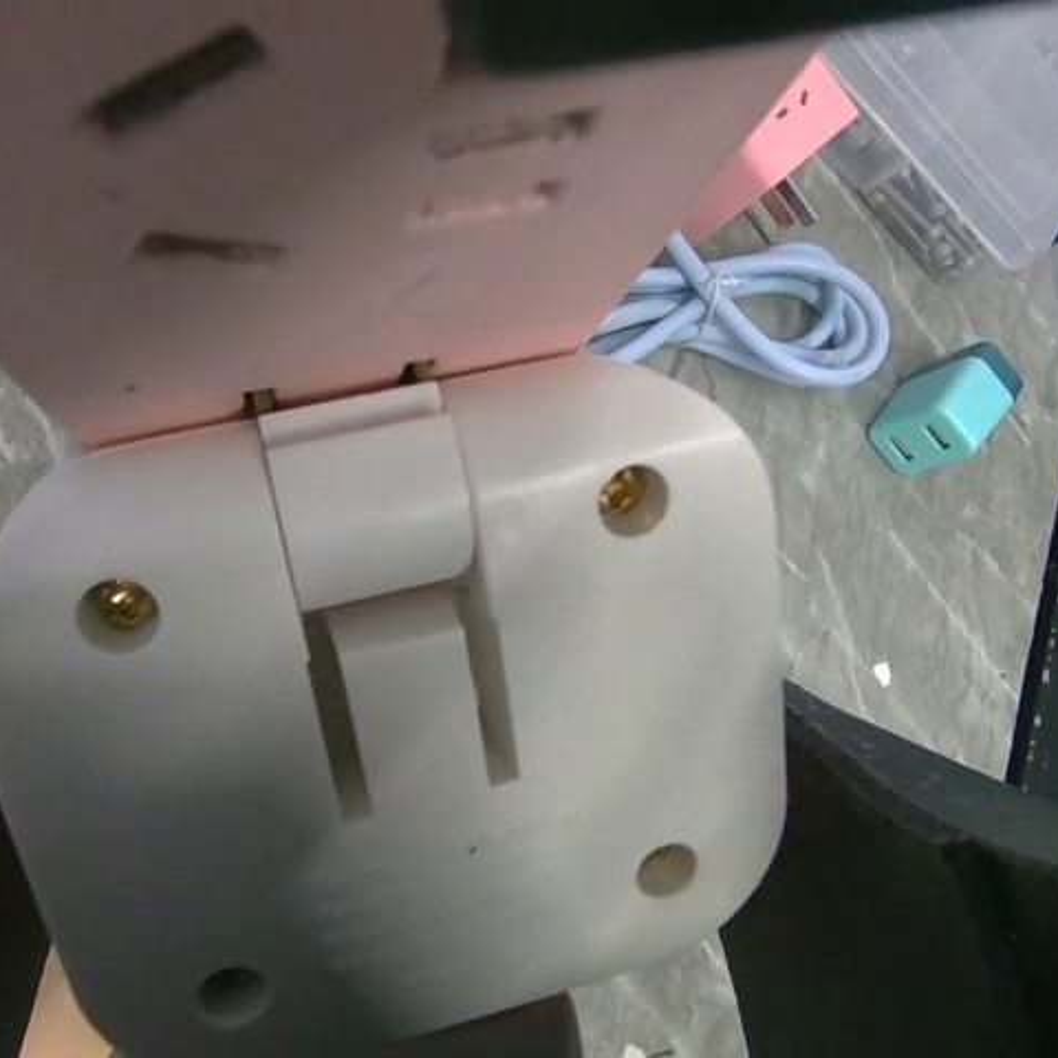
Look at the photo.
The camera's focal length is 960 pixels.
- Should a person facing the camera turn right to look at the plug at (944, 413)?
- no
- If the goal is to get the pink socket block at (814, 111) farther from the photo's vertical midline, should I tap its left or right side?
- left
